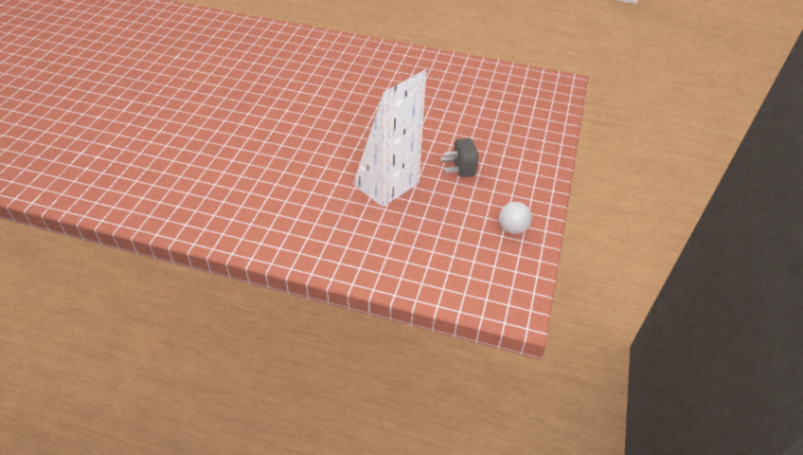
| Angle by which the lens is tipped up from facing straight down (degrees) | 43 degrees |
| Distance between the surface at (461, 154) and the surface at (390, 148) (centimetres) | 11.8 cm |
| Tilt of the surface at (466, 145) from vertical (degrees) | 89 degrees |
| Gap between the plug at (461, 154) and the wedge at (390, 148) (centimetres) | 3.6 cm |
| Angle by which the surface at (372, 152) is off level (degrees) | 90 degrees |
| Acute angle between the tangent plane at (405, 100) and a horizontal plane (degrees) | 90 degrees |
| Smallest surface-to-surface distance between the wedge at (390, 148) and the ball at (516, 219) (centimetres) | 12.3 cm |
